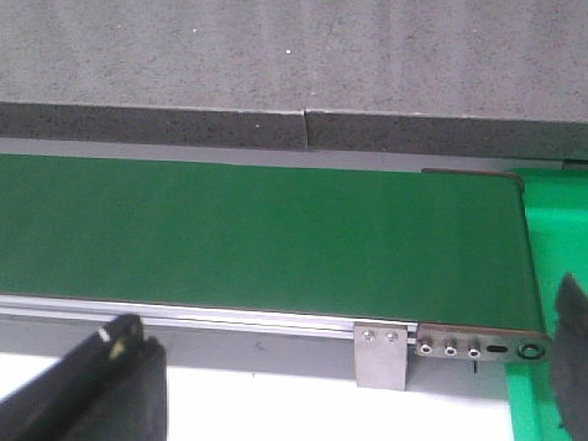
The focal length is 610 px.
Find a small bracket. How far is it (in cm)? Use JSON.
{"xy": [381, 356], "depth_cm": 39.4}
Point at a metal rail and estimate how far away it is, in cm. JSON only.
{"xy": [197, 311], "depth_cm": 39.1}
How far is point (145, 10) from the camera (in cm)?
71.0
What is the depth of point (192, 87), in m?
0.567
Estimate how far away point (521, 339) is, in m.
0.367
